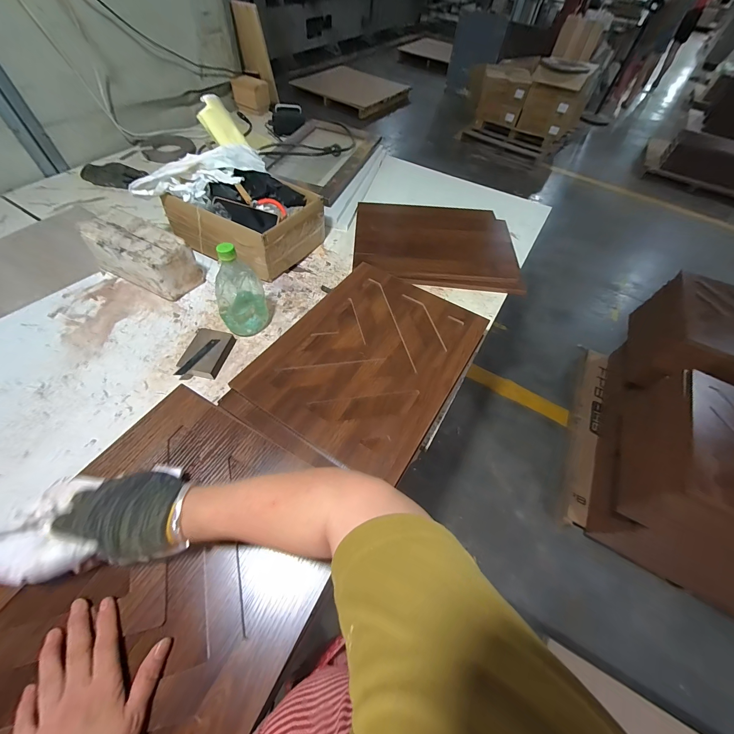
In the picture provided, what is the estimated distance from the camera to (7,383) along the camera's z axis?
594 millimetres

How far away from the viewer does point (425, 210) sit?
3.315ft

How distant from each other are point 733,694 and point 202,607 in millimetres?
1842

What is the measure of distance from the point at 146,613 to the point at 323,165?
119.0 cm

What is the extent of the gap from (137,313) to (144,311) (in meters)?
0.015

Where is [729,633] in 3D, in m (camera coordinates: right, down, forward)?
(1.344, 0.990, 1.145)

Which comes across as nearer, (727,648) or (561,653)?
(561,653)

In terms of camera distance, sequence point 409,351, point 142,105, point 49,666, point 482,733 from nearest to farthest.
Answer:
point 482,733
point 49,666
point 409,351
point 142,105

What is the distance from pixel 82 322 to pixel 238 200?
1.448 ft

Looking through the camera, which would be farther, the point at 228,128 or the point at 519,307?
the point at 519,307

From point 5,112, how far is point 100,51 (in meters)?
0.331

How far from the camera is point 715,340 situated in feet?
3.852

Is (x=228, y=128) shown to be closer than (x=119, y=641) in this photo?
No

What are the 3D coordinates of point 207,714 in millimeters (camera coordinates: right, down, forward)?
(-153, 333, 296)

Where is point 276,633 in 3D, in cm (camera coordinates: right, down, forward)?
(-9.6, 28.4, 32.9)

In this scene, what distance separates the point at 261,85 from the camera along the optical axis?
1324 millimetres

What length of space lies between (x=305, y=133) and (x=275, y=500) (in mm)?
1415

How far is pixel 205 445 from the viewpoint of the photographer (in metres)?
0.443

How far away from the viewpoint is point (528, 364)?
1.970 m

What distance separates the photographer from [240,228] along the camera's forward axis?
690 mm

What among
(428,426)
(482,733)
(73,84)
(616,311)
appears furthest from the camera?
(616,311)

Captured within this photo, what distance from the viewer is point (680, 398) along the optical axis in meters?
0.966

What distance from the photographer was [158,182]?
69.4 centimetres
